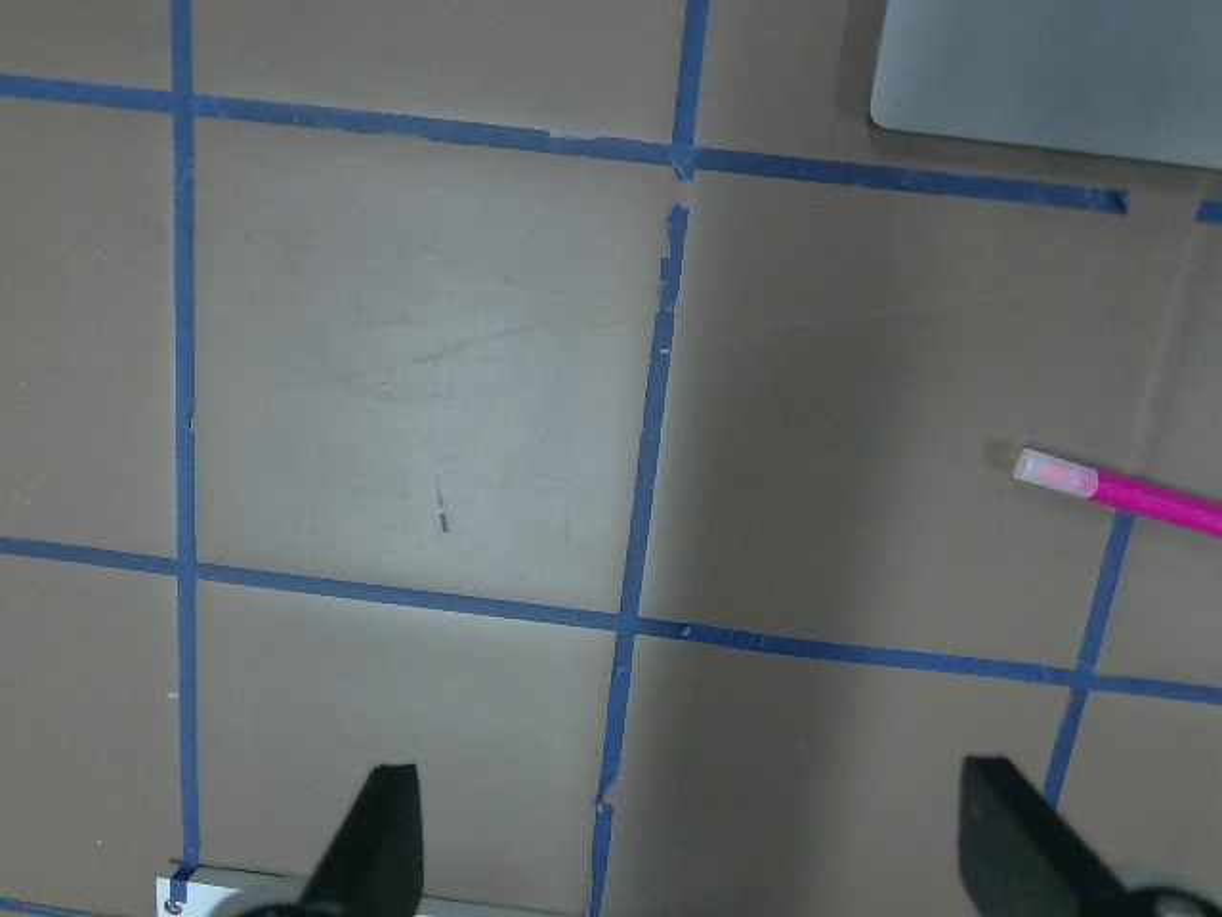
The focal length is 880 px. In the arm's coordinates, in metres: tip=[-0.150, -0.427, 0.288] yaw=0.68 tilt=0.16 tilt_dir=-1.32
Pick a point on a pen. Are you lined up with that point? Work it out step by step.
Pen: pixel (1117, 490)
Where the gripper would land: (679, 433)
Offset right in the picture ≈ 0.212 m
Offset up in the picture ≈ -0.024 m
Picture right, in the arm's axes = (cos(yaw), sin(yaw)) = (cos(0.68), sin(0.68)) = (0.778, 0.629)
Picture up, in the arm's axes = (-sin(yaw), cos(yaw)) = (-0.629, 0.778)
Move = offset right × picture right + offset up × picture up = 0.212 × (0.778, 0.629) + (-0.024) × (-0.629, 0.778) = (0.180, 0.115) m
Target = tip + move = (-0.150, -0.427) + (0.180, 0.115) = (0.030, -0.312) m
Distance to move = √(0.180² + 0.115²) = 0.214 m
Lined up (within 0.02 m)? 0.214 ≥ 0.02, so no
